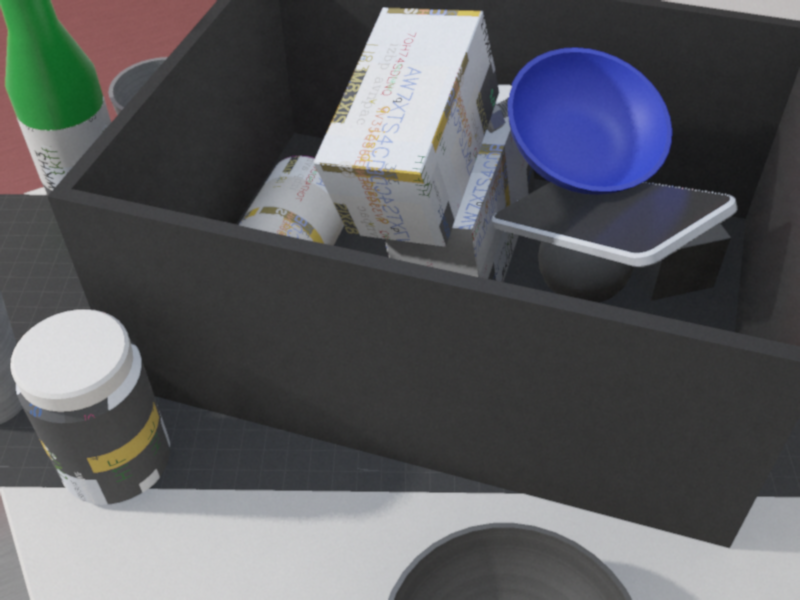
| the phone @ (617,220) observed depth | 53.9 centimeters. |
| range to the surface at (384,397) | 53.7 centimeters. |
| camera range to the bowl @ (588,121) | 61.2 centimeters. |
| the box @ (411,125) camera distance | 53.1 centimeters. |
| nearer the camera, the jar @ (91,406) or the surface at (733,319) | The jar @ (91,406). |
